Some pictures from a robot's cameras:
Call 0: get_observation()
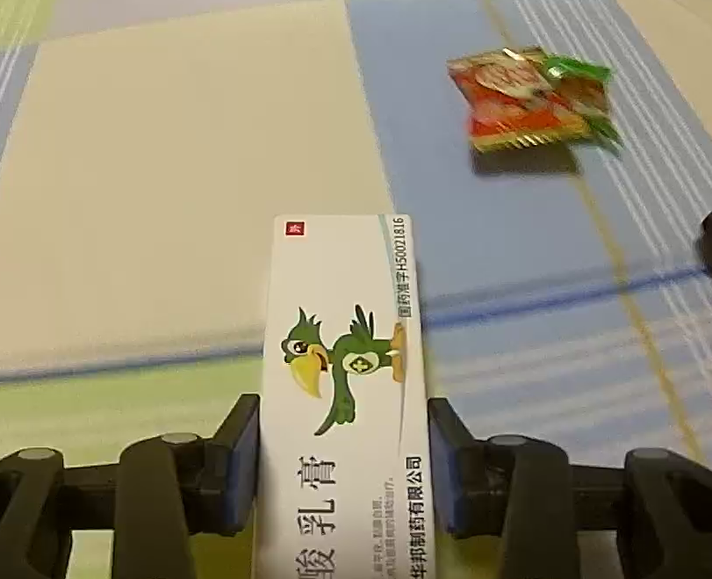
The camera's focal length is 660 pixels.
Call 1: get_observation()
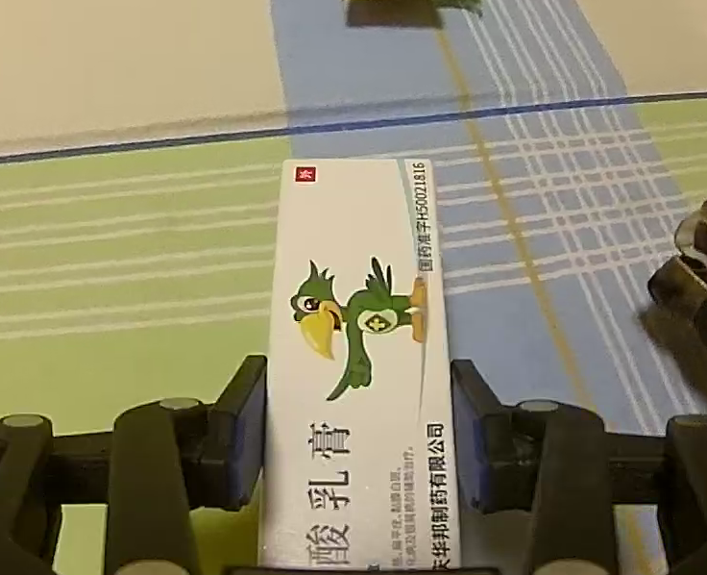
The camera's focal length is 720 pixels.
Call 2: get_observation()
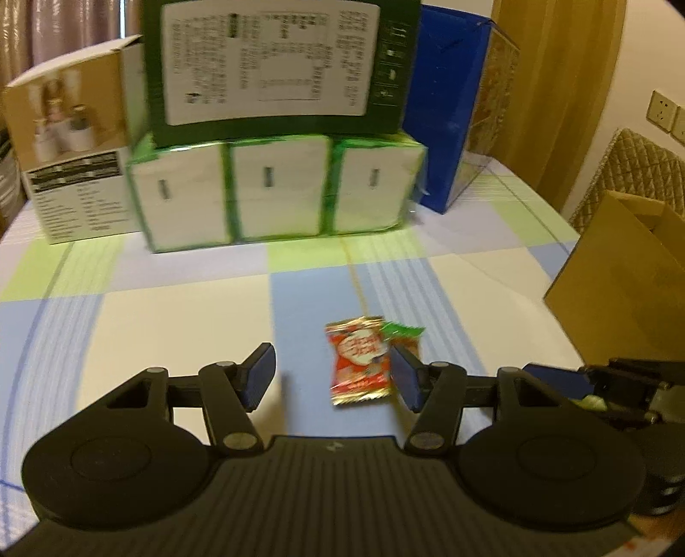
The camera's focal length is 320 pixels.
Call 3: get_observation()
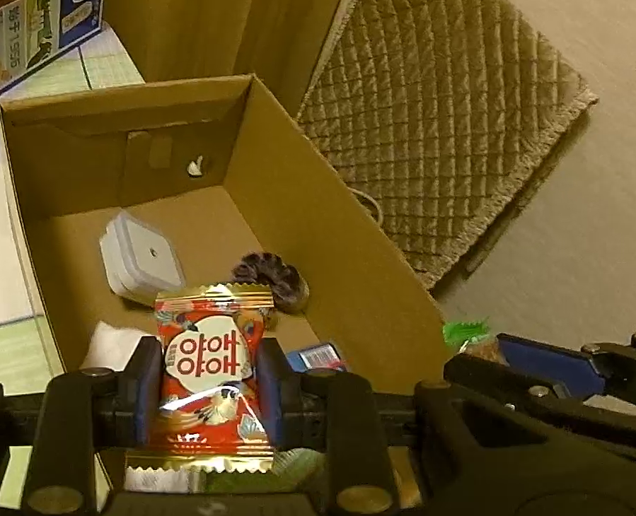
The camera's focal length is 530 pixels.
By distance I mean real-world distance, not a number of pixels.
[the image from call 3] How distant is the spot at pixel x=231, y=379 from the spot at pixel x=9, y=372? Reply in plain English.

Estimated: 10.5 inches.

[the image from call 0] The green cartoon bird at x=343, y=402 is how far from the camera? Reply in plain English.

It's 5.8 inches away.

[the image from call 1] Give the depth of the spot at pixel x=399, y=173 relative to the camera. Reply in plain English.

Maybe 6.8 inches.

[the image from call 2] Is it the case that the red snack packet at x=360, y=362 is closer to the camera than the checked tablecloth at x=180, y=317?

yes

